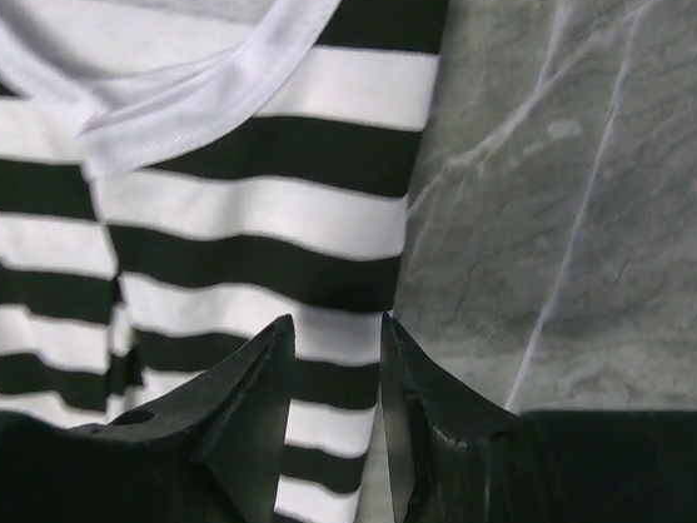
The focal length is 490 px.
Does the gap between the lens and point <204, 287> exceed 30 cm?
no
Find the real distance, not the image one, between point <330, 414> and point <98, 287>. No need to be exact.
~9 cm
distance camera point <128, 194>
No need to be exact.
~15 cm
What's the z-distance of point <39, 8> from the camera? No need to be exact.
~15 cm
